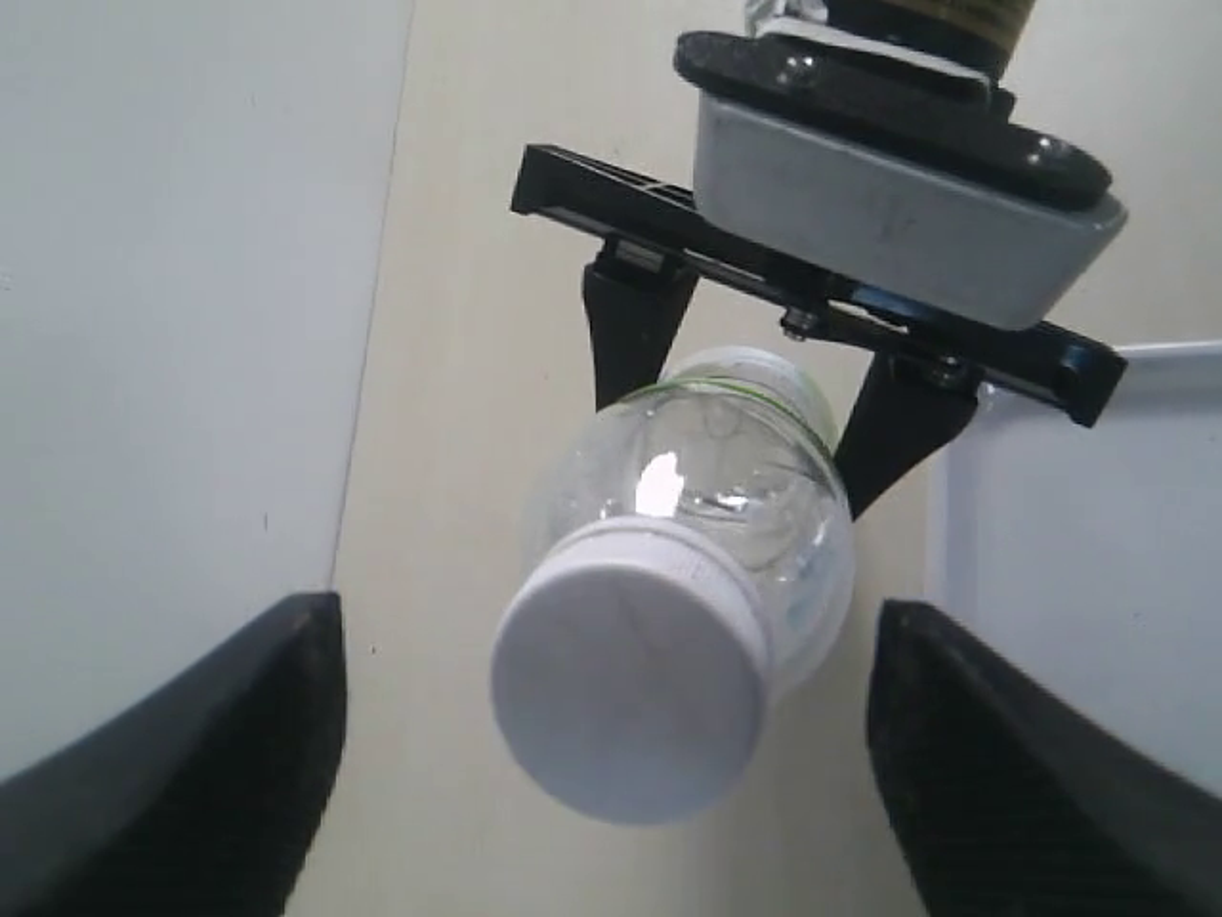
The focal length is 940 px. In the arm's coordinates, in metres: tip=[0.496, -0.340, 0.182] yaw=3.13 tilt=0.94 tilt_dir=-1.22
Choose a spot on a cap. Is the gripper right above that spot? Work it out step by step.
Cap: at (631, 698)
Where the gripper would land: (620, 667)
Gap right in the picture ≈ 0.002 m
Gap up in the picture ≈ -0.004 m
Picture right, in the arm's axes = (cos(yaw), sin(yaw)) = (cos(3.13), sin(3.13)) = (-1.000, 0.012)
Picture up, in the arm's axes = (-sin(yaw), cos(yaw)) = (-0.012, -1.000)
Move = gap right * picture right + gap up * picture up = 0.002 * (-1.000, 0.012) + (-0.004) * (-0.012, -1.000) = (-0.002, 0.004) m
Goal = tip + move = (0.496, -0.340) + (-0.002, 0.004) = (0.494, -0.336) m
Distance to move = sqrt((-0.002)^2 + 0.004^2) = 0.004 m
Lined up (within 0.02 m)? 0.004 < 0.02, so yes
